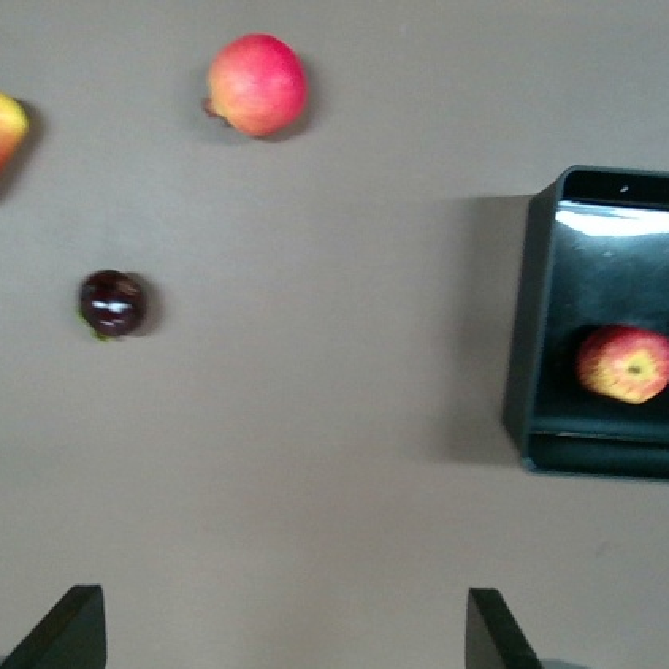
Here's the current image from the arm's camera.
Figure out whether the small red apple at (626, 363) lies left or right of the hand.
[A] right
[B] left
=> A
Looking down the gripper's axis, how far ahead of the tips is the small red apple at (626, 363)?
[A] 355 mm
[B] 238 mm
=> A
